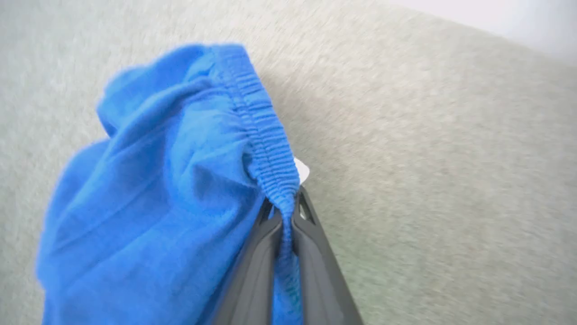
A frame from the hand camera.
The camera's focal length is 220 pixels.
The depth of the spot at <533, 196> is 5.9 in.
The range from the camera to the spot at <295, 120> is 6.6 in.
The estimated depth of the spot at <441, 260> from the camera is 5.4 in.
From where the picture was taken, the spot at <458, 58> is about 7.4 in away.
Comparing how far the spot at <259, 16> and the spot at <367, 173> are from the camera, the nearer is the spot at <367, 173>.
Looking through the camera, the spot at <439, 203> is about 5.8 in away.
The spot at <458, 58> and the spot at <259, 16> sit about 7.1 in from each other.
Measured in 3D, the distance from the spot at <439, 203> to the spot at <295, 120> is 4.5 in.
